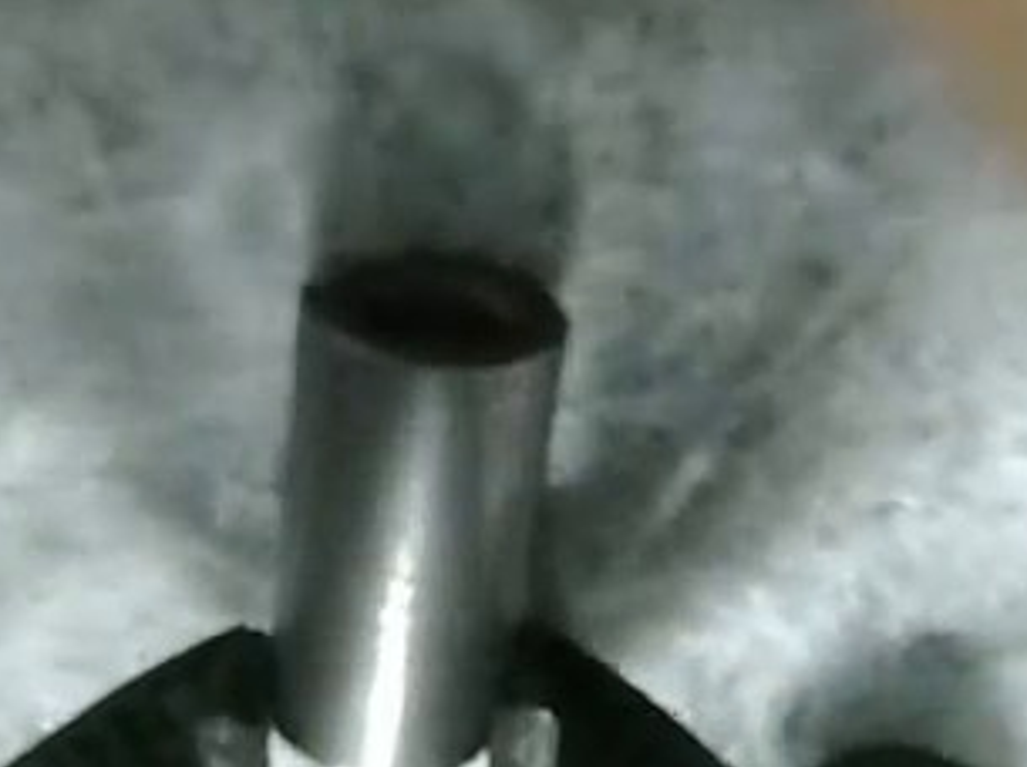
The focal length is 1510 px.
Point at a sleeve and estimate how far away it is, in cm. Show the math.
Pixel: (419, 499)
Endpoints: (281, 503), (532, 530)
Size in the image = √((532 - 281)² + (530 - 503)²) = 252 px
Actual size ≈ 1.8 cm
Depth = focal length × actual size / size in the image = 1510 × 1.8 / 252 = 10.8 cm
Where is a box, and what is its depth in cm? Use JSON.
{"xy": [957, 28], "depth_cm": 5.0}
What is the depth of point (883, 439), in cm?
11.1
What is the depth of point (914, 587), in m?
0.116
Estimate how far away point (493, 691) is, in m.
0.110
